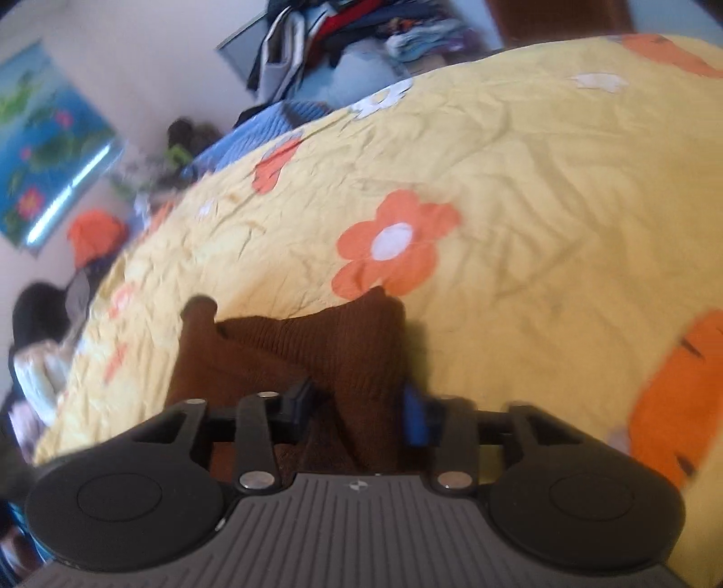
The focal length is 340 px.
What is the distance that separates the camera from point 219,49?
175.7 cm

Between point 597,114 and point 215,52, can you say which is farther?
point 215,52

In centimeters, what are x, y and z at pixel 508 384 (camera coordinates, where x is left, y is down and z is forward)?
(-6.5, 3.6, 13.3)

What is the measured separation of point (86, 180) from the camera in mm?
1686

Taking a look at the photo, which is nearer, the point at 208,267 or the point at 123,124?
the point at 208,267

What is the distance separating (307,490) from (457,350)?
0.382 feet

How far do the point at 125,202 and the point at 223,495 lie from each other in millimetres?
2631

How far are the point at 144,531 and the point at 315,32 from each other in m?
1.85

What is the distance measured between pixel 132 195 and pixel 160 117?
866mm

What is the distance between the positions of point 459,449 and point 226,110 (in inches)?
113.87

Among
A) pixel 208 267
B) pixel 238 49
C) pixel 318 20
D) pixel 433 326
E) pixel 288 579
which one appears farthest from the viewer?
pixel 238 49

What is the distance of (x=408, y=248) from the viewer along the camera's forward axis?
21.4 cm

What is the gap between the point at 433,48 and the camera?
134.4cm

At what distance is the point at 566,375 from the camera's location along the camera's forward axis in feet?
0.39

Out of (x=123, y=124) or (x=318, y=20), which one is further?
(x=123, y=124)

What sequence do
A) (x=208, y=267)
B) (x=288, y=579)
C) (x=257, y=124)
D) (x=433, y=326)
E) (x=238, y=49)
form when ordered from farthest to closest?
(x=238, y=49)
(x=257, y=124)
(x=208, y=267)
(x=433, y=326)
(x=288, y=579)

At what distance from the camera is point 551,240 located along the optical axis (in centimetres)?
15.8

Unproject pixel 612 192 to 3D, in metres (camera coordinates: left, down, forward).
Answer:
(-0.151, -0.065, 0.148)

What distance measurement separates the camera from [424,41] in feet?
4.29

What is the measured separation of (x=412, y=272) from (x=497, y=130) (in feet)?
0.52

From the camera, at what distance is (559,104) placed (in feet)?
0.70

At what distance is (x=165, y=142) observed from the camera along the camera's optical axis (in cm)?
226.6

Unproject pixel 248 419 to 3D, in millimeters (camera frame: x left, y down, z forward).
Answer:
(28, 30, 79)
